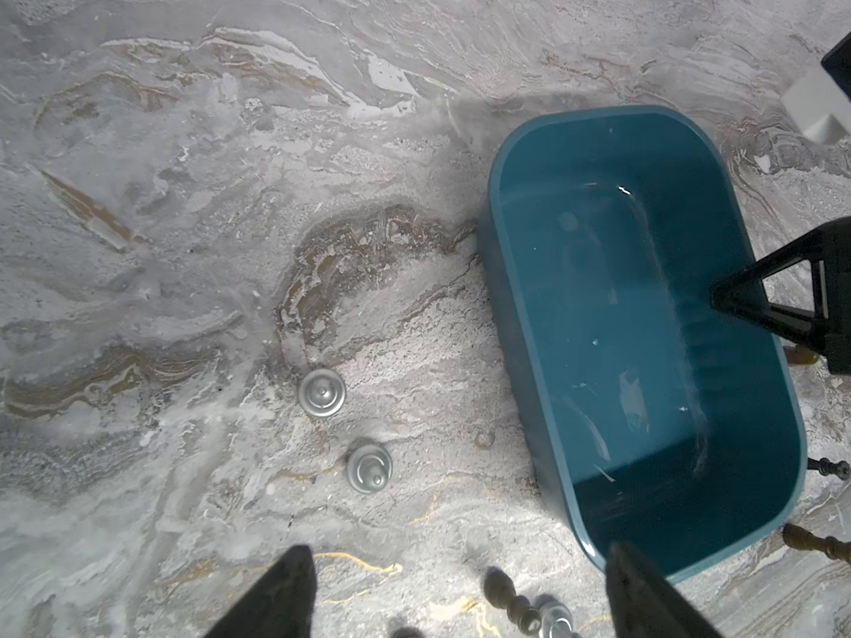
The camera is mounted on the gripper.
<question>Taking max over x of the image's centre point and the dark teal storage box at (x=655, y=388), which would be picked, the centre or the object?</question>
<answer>The object</answer>
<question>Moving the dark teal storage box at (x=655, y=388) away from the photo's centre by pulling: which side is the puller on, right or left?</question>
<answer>Right</answer>
